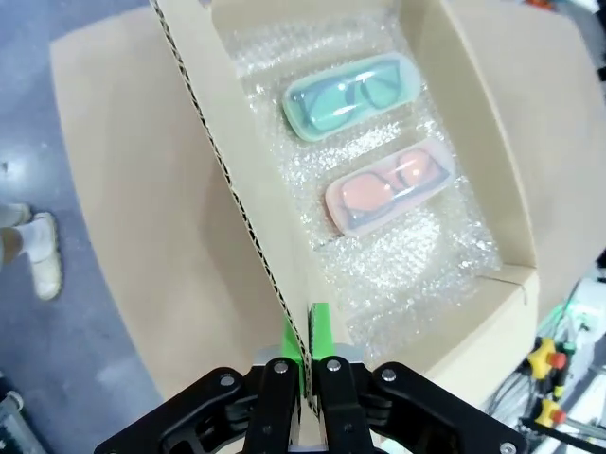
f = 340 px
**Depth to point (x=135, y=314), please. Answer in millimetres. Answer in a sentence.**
Relative to the camera, point (x=135, y=314) sits at a depth of 299 millimetres.

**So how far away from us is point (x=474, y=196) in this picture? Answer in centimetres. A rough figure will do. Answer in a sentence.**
Seen from the camera, point (x=474, y=196) lies at a depth of 36 centimetres.

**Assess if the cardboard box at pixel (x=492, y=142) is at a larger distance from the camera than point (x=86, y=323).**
no

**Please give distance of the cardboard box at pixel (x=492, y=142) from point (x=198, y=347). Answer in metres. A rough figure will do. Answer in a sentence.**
In the real scene, the cardboard box at pixel (x=492, y=142) and point (x=198, y=347) are separated by 0.38 metres, point to point.

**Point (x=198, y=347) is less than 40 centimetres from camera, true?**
yes

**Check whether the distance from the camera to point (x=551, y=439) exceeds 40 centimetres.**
yes

